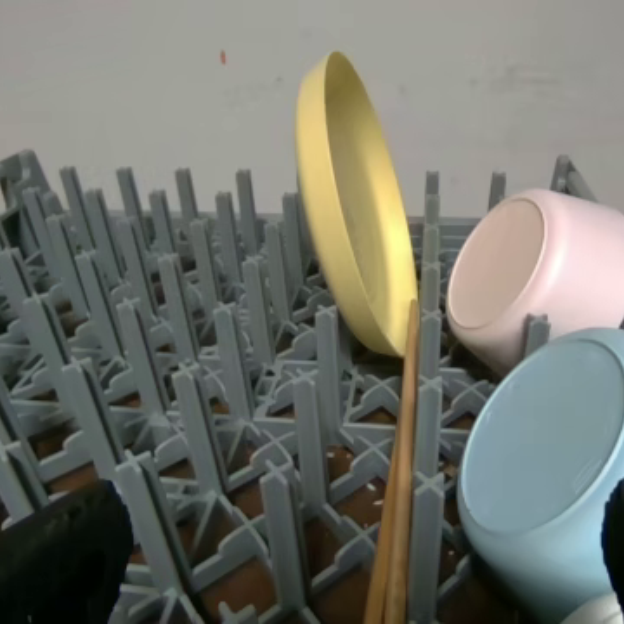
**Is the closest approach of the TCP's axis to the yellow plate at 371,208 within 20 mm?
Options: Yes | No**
No

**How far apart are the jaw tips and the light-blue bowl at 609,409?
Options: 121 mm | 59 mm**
121 mm

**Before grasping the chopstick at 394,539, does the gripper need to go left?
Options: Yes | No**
No

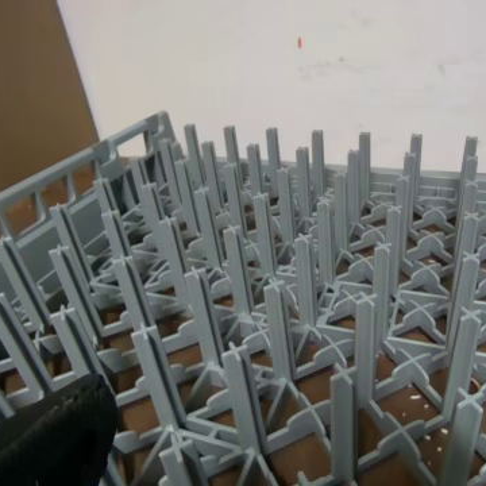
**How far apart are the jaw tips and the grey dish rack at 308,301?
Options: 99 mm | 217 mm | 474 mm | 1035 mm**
217 mm

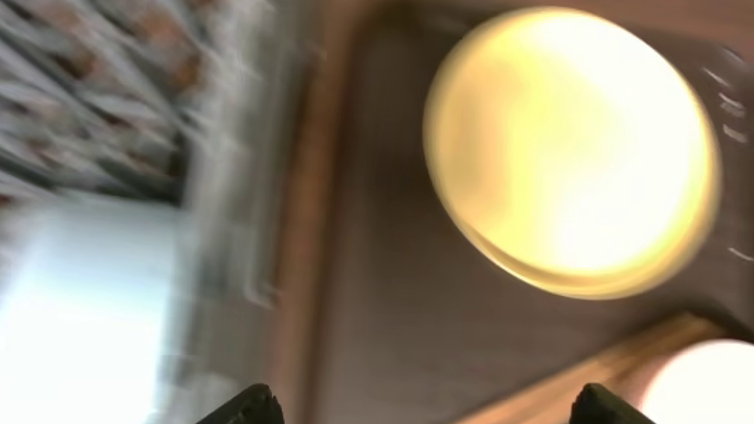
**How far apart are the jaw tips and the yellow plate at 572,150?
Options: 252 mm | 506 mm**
252 mm

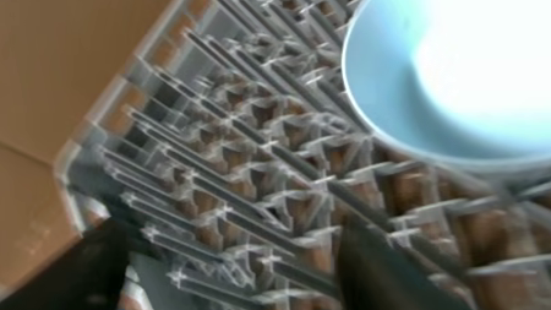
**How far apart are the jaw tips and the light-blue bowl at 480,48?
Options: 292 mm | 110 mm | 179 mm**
179 mm

